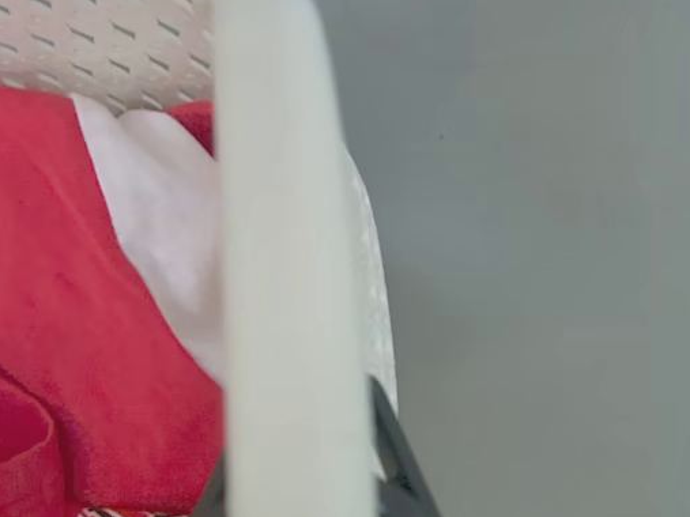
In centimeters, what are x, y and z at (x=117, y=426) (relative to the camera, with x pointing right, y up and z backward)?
(-6.1, -4.5, -17.4)

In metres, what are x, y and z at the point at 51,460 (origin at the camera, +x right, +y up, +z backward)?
(-0.078, -0.053, -0.169)

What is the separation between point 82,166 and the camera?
176 mm

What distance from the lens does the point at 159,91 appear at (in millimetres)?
184

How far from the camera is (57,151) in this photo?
0.581 ft

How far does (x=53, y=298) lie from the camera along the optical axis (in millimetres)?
179

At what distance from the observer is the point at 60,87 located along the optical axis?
0.187m

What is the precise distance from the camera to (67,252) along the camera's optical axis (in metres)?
0.178

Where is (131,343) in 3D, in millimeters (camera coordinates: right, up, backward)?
(-57, -22, -174)

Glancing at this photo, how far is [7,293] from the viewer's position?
0.181m

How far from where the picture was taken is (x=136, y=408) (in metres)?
0.173

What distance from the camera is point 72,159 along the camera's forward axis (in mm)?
176
